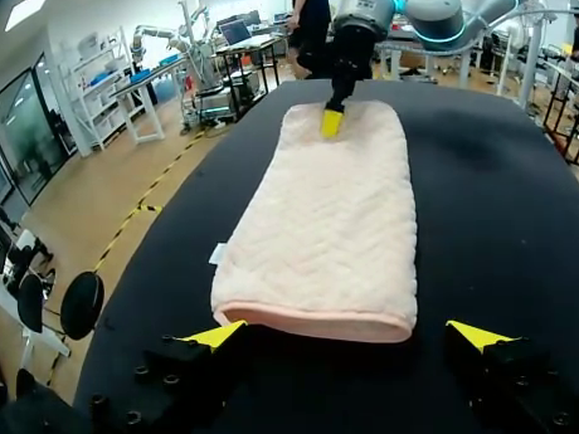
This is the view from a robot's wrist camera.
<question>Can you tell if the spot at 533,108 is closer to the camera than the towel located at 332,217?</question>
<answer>No</answer>
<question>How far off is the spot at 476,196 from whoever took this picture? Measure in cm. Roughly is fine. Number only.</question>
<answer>27</answer>
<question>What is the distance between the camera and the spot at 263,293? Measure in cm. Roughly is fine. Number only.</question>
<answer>21</answer>
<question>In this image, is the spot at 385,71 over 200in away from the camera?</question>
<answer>No</answer>
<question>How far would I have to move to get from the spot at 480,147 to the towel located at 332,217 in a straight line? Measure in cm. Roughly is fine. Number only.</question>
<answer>30</answer>
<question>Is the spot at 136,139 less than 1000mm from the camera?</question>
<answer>No</answer>
